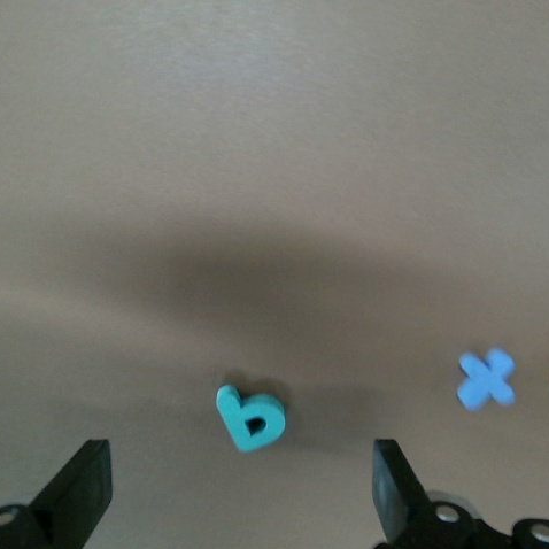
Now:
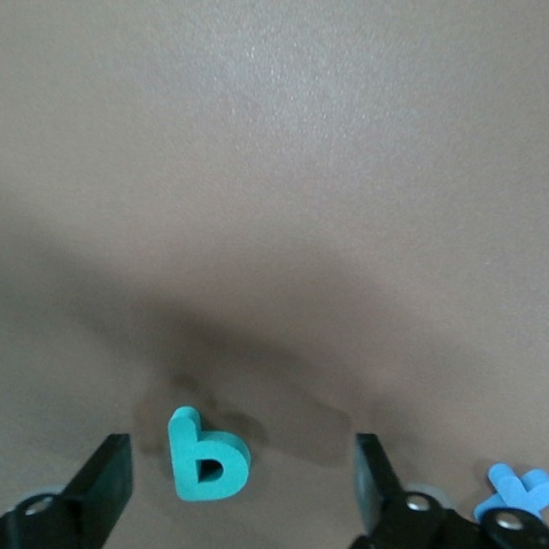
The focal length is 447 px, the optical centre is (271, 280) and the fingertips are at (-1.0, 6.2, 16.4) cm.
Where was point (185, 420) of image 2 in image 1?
[227, 396]
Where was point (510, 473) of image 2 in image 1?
[475, 358]
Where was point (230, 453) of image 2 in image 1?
[267, 409]
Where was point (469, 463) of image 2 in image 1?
[444, 361]
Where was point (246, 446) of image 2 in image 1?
[278, 401]
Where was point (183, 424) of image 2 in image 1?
[226, 399]
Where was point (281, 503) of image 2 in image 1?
[316, 433]
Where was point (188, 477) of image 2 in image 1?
[242, 434]
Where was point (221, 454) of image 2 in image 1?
[261, 412]
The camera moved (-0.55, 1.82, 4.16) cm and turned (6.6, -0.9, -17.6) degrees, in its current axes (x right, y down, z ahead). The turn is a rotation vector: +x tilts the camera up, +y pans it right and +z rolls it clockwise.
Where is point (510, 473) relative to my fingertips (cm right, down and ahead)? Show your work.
Match in image 1: (475, 358)
Lens distortion: small
With the camera's turn undone = (475, 358) rotated by (-6.6, 0.9, 17.6) degrees = (448, 475)
Disparity in x = 448 - 510 = -62 px
Pixels from centre = 448 - 271 = 177 px
Depth = (focal length * move right - pixels from centre * move ahead) / disparity = (447 * (-0.55) - 177 * 4.16) / (-62) = (-245.85 - 736.32) / (-62) = -982.17 / (-62) = 15.8 cm
Right of the camera ≈ 8.6 cm
Down from the camera ≈ 6.9 cm
From the fingertips = (right, down, depth) - fingertips = (8.6, 6.9, 15.8) - (-1.0, 6.2, 16.4) = (9.6, 0.7, -0.6) cm
Would the fingertips close on that exact spot? no
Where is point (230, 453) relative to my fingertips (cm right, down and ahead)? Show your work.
Match in image 1: (267, 409)
Lens distortion: small
With the camera's turn undone = (267, 409) rotated by (-6.6, 0.9, 17.6) degrees = (225, 459)
Disparity in y = 459 - 453 = 6 px, too small to triangulate
Estimated depth ≈ 15.0 cm
Right of the camera = (x - centre x) * depth / focal length = (230 - 271) * 15.0 / 447 = -1.4 cm
Down from the camera = (y - centre y) * depth / focal length = (453 - 280) * 15.0 / 447 = 5.8 cm
From the fingertips = (right, down, depth) - fingertips = (-1.4, 5.8, 15.0) - (-1.0, 6.2, 16.4) = (-0.4, -0.4, -1.4) cm
Would the fingertips close on that exact spot? yes
